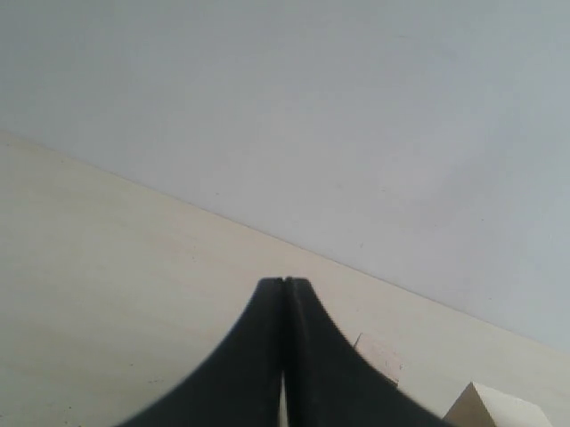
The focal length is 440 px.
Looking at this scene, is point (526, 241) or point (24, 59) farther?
point (526, 241)

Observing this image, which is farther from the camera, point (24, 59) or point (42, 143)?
point (42, 143)

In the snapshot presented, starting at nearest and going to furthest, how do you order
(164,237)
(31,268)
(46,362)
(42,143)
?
(46,362) < (31,268) < (164,237) < (42,143)

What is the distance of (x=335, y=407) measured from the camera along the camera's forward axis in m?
0.06

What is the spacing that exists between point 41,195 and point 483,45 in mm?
604

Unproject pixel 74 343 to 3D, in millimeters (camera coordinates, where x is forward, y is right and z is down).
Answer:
(369, -174, 125)

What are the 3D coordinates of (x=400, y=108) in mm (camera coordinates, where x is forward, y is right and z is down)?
(629, 168, -121)

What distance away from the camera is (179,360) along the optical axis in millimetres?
400

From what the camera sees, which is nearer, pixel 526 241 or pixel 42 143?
pixel 42 143

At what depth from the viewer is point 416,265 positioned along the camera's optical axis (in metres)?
0.73

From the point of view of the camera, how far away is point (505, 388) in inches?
23.61

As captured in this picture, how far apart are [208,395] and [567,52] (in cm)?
69.8

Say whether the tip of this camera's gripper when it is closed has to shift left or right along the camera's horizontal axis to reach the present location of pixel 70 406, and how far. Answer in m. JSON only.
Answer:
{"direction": "left", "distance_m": 0.155}

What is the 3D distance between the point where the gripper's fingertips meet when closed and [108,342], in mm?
322

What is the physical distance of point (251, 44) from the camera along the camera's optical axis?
0.60 meters

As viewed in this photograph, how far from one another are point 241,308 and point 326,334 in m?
0.44

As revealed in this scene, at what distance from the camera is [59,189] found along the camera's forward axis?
57.8 centimetres

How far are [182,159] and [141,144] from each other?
6.3cm

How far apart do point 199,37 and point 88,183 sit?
0.839 ft

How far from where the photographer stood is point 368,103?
62.7 cm

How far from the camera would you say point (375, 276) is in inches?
29.03

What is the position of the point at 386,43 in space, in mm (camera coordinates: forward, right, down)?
(595, 139, -203)

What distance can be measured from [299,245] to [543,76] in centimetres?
42.6

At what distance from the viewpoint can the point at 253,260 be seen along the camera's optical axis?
2.035 ft

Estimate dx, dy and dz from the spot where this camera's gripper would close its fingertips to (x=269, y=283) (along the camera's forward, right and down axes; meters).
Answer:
(-0.007, -0.005, -0.009)

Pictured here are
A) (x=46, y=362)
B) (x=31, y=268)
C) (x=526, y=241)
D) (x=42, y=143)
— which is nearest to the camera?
(x=46, y=362)

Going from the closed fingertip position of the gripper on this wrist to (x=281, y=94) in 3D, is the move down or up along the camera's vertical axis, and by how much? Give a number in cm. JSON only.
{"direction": "up", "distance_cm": 17.2}
